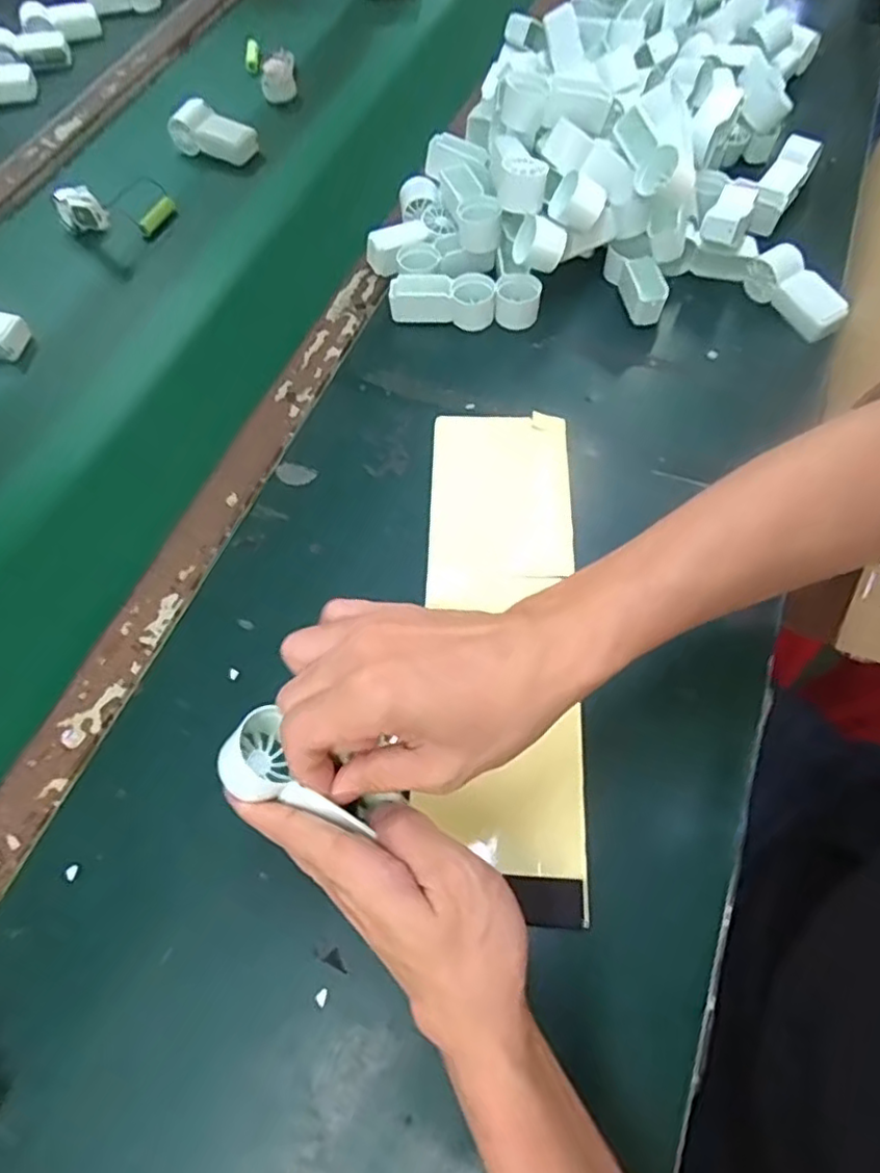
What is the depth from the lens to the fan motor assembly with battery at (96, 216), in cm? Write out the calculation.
Edges: (55, 208), (177, 212)
Real span across the line of sight: about 12.6 cm
Span in the image = sqrt((177 - 55)^2 + (212 - 208)^2) = 122 px
Focal length: about 660 px
Depth = focal length * real span / span in the image = 660 * 12.6 / 122 = 68.2 cm
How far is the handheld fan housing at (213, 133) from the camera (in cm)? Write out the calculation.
Edges: (171, 115), (251, 161)
Real span across the line of sight: about 10.4 cm
Span in the image = sqrt((251 - 171)^2 + (161 - 115)^2) = 92 px
Depth = focal length * real span / span in the image = 660 * 10.4 / 92 = 74.6 cm
